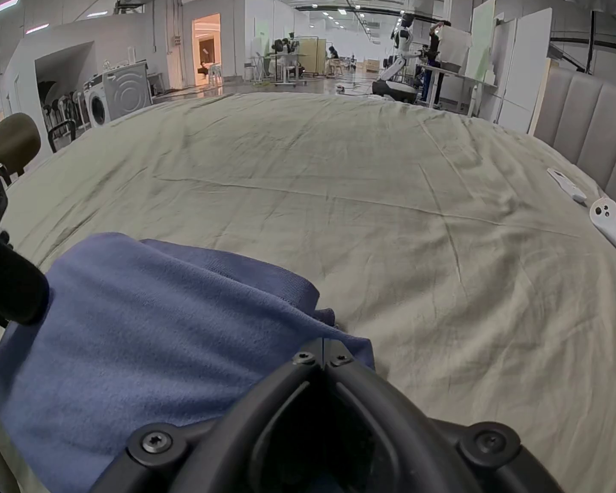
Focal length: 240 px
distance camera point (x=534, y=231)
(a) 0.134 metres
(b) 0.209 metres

(b) 0.209 metres

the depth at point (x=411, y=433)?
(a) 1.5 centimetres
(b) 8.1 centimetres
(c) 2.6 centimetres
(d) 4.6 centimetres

(d) 4.6 centimetres

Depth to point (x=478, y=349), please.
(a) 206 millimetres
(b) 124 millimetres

(b) 124 millimetres

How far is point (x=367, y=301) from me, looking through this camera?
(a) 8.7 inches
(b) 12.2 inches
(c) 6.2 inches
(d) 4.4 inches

(c) 6.2 inches

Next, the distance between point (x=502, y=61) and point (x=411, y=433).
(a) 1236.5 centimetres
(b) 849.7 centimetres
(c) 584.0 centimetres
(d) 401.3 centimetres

(d) 401.3 centimetres

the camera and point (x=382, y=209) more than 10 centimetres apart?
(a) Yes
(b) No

(a) Yes

